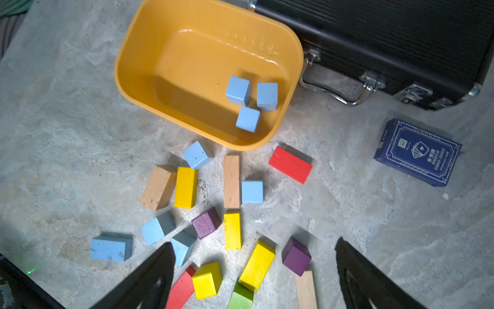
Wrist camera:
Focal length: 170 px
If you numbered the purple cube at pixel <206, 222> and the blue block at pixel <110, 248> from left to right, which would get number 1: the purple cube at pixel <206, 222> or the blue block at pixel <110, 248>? The blue block.
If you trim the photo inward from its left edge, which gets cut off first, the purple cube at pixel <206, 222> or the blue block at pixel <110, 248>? The blue block.
